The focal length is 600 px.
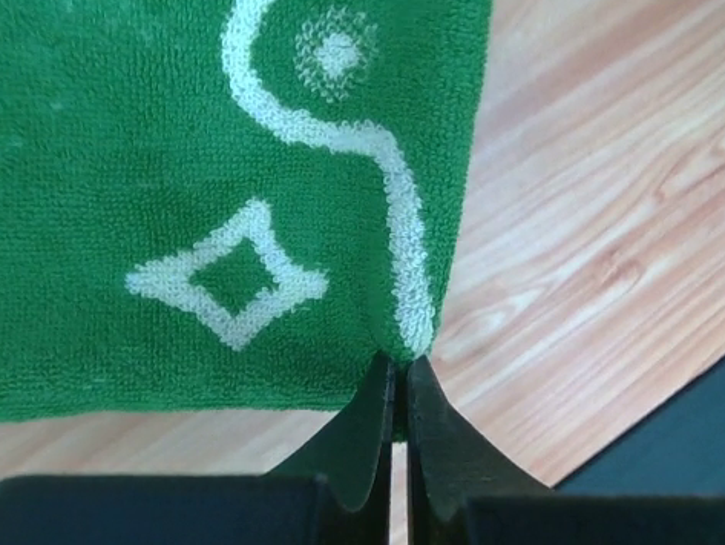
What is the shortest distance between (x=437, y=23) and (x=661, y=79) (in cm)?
9.1

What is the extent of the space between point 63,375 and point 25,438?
0.04m

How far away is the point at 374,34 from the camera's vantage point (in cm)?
14.0

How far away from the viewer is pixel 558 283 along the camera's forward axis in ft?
0.63

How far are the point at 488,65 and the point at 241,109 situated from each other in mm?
70

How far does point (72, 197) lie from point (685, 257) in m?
0.19

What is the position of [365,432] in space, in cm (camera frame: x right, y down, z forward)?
(0.1, 2.5, 9.5)

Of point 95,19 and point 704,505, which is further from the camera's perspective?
point 95,19

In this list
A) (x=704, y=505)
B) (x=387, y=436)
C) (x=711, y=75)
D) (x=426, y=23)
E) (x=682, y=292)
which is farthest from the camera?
(x=682, y=292)

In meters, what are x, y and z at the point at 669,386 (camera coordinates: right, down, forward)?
(0.115, 0.043, 0.215)

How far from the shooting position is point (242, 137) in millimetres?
147

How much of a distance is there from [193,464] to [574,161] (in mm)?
149

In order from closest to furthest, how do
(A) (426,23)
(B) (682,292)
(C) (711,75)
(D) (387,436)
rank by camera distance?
(D) (387,436) → (A) (426,23) → (C) (711,75) → (B) (682,292)

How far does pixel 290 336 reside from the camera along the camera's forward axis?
0.15 m

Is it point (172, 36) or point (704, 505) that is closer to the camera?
point (704, 505)

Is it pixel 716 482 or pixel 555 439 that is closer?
pixel 555 439

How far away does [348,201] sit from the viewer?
0.15 m

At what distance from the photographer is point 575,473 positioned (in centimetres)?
21.7

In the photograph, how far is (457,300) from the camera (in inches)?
7.35

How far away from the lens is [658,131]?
7.25 inches

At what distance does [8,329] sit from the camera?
0.15 m

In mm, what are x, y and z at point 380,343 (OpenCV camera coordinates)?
(5, 17, 141)

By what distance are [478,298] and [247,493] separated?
0.16 m
